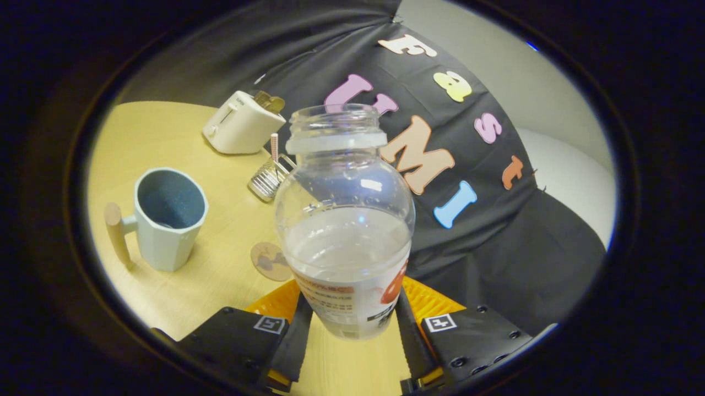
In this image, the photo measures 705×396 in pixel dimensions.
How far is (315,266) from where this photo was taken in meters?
0.07

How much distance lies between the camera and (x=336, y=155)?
0.220 ft

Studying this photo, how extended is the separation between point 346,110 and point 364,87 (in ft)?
2.95

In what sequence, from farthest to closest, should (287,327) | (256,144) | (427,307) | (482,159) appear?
(482,159)
(256,144)
(427,307)
(287,327)

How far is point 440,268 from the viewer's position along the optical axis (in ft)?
3.07

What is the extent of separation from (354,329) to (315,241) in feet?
0.28

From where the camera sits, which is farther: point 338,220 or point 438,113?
point 438,113

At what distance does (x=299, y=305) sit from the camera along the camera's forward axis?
0.09m

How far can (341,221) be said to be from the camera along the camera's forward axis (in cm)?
6.8

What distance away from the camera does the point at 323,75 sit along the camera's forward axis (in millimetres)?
664

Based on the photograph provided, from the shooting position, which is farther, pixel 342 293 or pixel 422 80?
pixel 422 80

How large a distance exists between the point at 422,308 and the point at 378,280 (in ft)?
0.15

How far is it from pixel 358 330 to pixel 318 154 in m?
0.12

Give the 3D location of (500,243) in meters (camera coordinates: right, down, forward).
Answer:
(0.890, 0.275, 0.833)

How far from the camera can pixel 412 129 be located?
776 millimetres

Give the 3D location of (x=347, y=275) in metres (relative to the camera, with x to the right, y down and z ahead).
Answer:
(-0.004, 0.033, 0.068)

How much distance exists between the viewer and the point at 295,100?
697 mm

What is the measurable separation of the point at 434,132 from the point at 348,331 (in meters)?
0.95

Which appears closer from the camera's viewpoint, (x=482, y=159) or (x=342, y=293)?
(x=342, y=293)

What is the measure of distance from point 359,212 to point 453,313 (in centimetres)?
7.8

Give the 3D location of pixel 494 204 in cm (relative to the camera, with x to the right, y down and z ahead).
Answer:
(85.1, -0.3, 87.8)

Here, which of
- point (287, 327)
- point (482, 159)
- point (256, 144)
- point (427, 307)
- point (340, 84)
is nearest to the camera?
point (287, 327)

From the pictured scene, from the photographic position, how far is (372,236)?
0.229 ft
